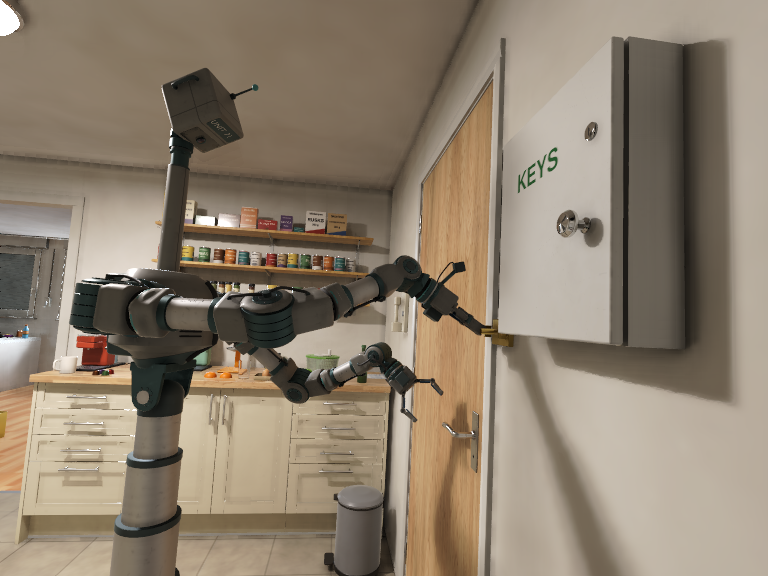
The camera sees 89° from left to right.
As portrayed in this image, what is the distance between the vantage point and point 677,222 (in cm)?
44.3

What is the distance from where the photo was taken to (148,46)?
153.5 cm

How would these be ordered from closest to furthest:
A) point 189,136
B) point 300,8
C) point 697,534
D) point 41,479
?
point 697,534
point 189,136
point 300,8
point 41,479

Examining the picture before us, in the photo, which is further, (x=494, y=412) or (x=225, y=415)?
(x=225, y=415)

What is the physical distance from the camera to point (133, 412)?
7.258 feet

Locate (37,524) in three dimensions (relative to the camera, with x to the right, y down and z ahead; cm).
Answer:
(-193.7, 132.2, 216.9)

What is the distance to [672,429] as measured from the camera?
1.452 feet

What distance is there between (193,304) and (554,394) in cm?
67.2

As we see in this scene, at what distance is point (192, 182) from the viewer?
2.912 metres

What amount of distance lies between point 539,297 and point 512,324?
3.79 inches

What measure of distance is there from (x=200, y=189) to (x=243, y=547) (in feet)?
7.842

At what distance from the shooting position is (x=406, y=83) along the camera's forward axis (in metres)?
1.686

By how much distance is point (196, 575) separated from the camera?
192.6 centimetres

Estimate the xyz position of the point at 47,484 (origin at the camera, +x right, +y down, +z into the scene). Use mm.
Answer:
(-1855, 1083, 2139)

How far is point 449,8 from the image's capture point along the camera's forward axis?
4.171ft

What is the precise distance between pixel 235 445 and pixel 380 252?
1.660 meters

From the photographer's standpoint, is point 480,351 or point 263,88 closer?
point 480,351

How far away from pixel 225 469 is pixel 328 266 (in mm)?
1423

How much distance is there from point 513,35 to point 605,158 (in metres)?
0.688

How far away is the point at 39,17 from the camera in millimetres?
1409

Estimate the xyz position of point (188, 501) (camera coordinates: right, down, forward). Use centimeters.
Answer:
(-111.5, 121.8, 221.4)

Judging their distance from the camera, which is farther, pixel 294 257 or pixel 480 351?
pixel 294 257

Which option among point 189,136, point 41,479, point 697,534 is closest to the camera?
point 697,534
